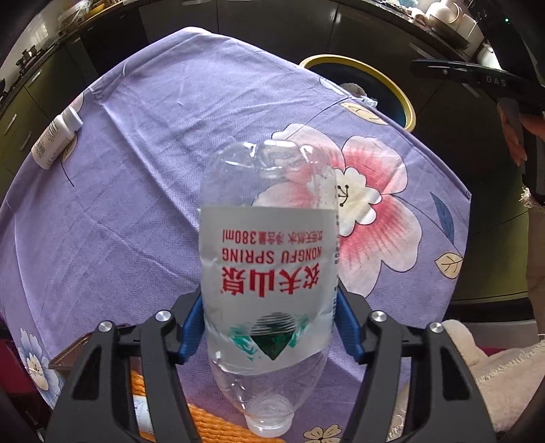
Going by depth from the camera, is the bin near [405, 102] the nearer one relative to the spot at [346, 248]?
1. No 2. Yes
1. No
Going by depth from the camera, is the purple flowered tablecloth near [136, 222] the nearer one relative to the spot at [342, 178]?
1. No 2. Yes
2. Yes
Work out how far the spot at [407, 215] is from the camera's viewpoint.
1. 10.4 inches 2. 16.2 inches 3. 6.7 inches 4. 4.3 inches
3. 6.7 inches
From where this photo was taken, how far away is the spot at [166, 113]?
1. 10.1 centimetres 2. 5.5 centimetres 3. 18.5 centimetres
3. 18.5 centimetres
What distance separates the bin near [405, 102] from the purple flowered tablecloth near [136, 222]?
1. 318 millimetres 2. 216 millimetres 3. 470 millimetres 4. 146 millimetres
3. 470 millimetres
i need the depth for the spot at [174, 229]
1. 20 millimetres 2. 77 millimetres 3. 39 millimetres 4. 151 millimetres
4. 151 millimetres
